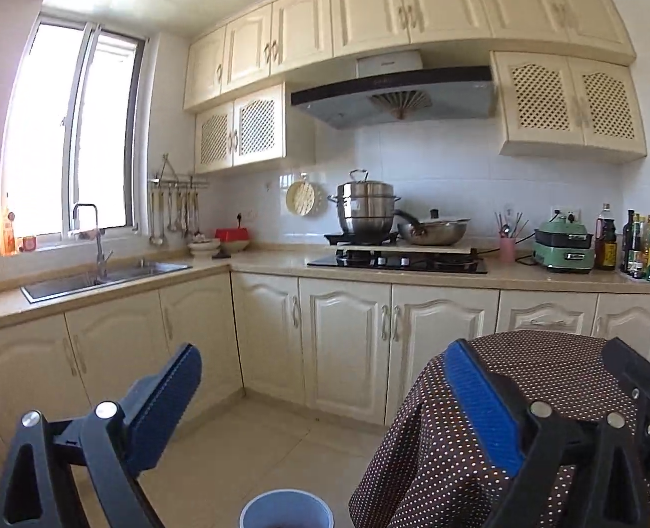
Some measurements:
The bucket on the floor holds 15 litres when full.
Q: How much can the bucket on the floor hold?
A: 15 litres
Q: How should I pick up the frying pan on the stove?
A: By its long handle, keeping it level
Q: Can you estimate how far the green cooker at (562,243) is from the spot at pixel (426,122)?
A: 0.97m.
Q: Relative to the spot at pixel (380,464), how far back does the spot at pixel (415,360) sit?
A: 0.61m.
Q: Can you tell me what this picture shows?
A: A kitchen with cream cabinets, a sink by a window, pots on a gas stove and a table with a dotted cloth, with two black and blue grippers in the foreground.
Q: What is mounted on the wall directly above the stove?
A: A range hood
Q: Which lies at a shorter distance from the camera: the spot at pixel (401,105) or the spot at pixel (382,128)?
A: The spot at pixel (401,105).
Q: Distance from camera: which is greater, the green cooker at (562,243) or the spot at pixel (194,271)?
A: The spot at pixel (194,271).
